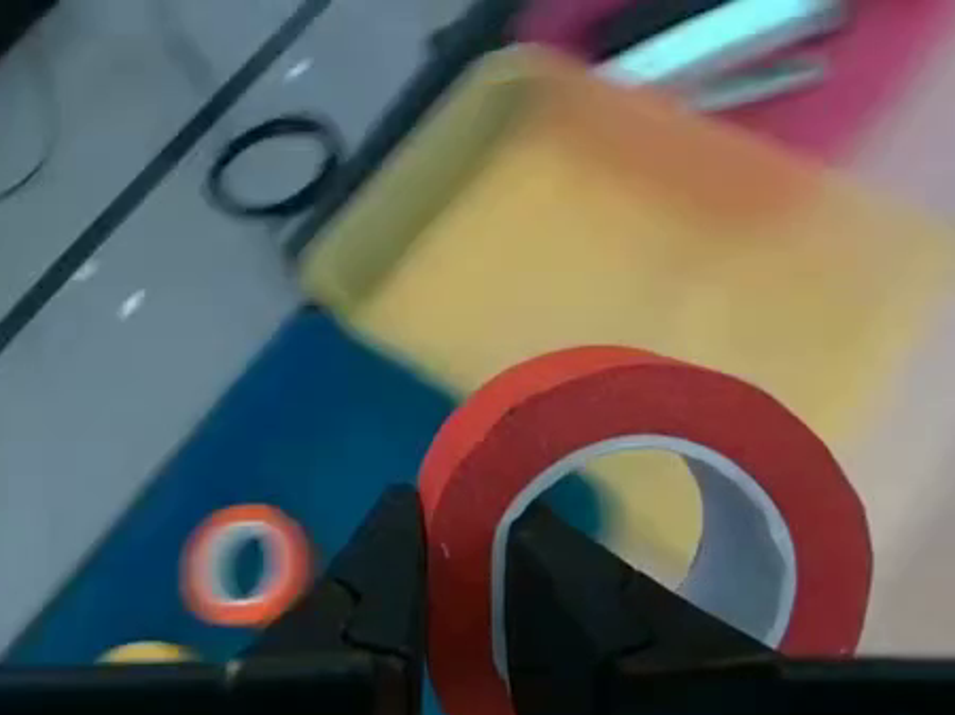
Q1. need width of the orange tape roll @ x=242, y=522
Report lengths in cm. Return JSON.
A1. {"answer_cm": 7.0}

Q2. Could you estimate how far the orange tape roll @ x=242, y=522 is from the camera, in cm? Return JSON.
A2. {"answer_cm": 37.1}

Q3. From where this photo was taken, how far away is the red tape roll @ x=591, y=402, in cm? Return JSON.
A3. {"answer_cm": 8.6}

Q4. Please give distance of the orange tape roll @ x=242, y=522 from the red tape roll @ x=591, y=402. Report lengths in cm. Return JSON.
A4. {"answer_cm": 31.1}

